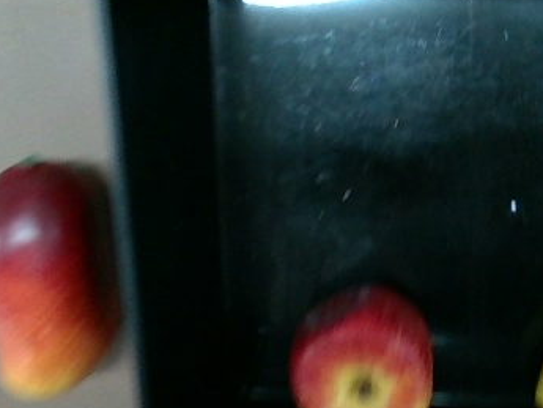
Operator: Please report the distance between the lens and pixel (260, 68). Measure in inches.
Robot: 11.7 inches
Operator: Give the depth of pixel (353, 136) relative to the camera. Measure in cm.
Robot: 29.7 centimetres
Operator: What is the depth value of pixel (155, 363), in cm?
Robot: 24.3 centimetres
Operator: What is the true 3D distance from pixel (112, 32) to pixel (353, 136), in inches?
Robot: 5.1 inches
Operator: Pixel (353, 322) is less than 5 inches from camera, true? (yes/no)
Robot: no
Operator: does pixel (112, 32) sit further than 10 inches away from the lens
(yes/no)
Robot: no
